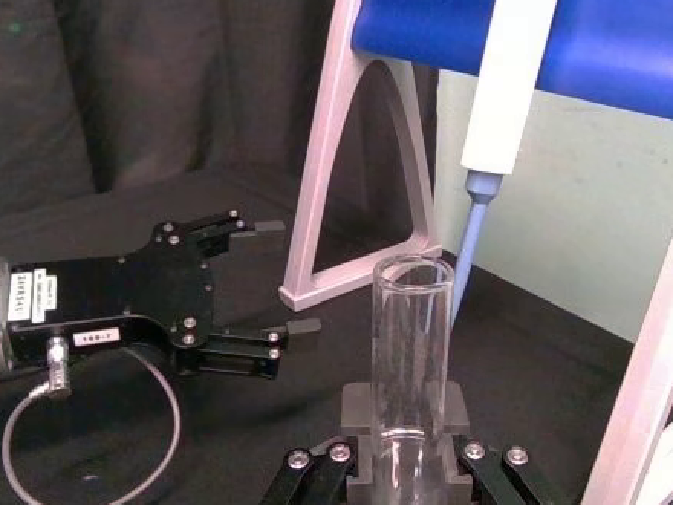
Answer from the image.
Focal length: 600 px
- The spot at x=552, y=121 — depth?
- 77.8 cm
- Is the spot at x=462, y=205 further away from the camera than the spot at x=26, y=192? (yes/no)
- yes
- How far off is the spot at x=57, y=115 from whoever took this picture?
- 64.5 cm
- What's the camera depth reading for the spot at x=129, y=34?
- 66.5 cm
- Depth check: which is nearer the camera, the spot at x=80, y=81 or the spot at x=196, y=378?
- the spot at x=196, y=378
- Next, the distance between the spot at x=462, y=205 and the spot at x=26, y=192.
- 61.8 cm
